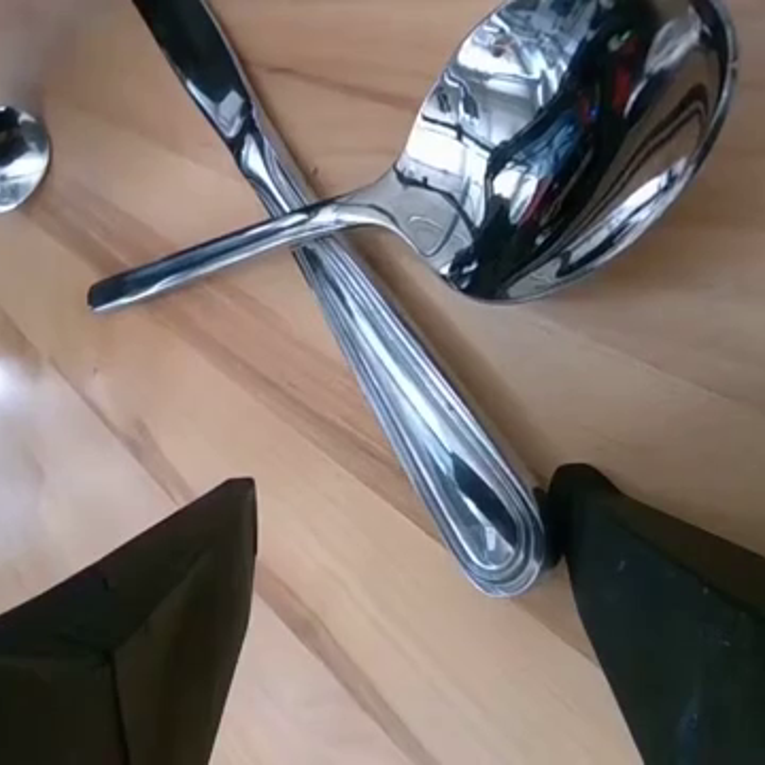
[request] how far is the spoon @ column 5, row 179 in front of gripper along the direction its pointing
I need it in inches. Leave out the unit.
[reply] 6.1
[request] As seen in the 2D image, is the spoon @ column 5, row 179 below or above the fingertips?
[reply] above
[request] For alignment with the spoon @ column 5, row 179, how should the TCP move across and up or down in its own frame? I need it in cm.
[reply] left 13.6 and up 4.3
